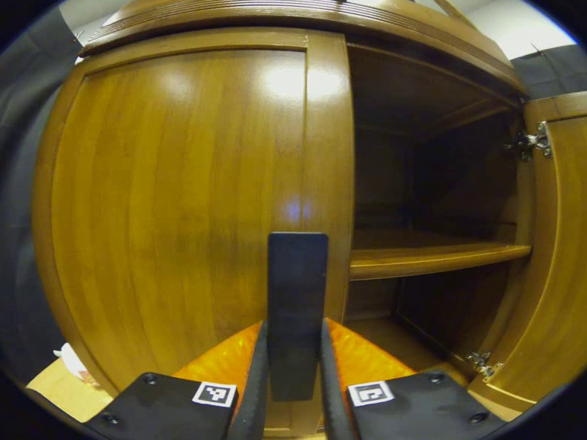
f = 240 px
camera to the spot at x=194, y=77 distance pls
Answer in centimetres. 12.8
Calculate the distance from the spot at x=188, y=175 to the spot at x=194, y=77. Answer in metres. 0.082
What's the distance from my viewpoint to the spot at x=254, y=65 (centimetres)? 13.3
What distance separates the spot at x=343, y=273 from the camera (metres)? 0.156
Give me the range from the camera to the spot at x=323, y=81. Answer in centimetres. 14.2
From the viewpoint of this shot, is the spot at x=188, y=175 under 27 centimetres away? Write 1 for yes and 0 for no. 1
